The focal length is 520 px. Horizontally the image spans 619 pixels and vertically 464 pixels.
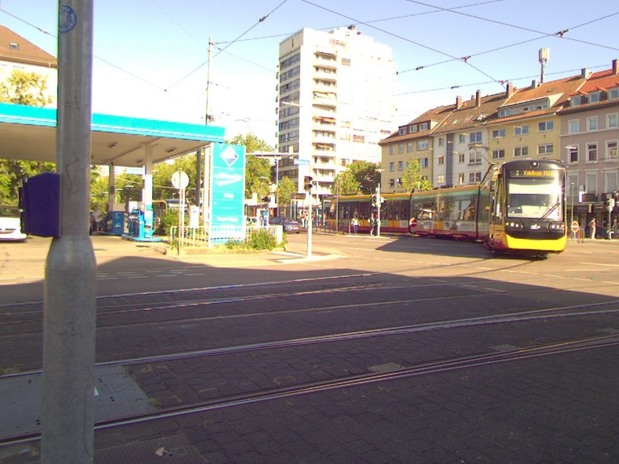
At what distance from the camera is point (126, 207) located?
88.9ft

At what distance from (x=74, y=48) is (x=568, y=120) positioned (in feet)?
229

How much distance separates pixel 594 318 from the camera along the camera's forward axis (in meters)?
7.15

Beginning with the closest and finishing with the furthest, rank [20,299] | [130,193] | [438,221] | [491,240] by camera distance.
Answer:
[20,299] → [491,240] → [130,193] → [438,221]

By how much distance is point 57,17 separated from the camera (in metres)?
1.55

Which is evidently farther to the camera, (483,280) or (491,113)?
(491,113)

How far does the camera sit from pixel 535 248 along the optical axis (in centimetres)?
2053

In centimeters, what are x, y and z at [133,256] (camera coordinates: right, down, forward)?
(-544, 71, 1605)

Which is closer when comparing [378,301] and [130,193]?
[378,301]

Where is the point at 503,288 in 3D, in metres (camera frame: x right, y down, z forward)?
(3.63, 1.02, 9.92)

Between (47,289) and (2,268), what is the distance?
5045 millimetres

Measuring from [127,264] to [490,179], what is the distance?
41.9ft

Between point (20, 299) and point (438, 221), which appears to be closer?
point (20, 299)

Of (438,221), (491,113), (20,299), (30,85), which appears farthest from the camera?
(491,113)

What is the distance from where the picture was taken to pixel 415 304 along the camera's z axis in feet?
25.8

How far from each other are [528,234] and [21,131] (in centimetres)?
2162

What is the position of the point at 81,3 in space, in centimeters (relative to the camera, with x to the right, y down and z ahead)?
(-72, -69, 161)

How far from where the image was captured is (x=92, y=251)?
56.7 ft

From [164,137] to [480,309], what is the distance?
19978mm

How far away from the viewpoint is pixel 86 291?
29.1 feet

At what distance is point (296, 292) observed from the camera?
8.80m

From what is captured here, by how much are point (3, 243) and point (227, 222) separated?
312 inches

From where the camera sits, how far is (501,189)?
1877 centimetres
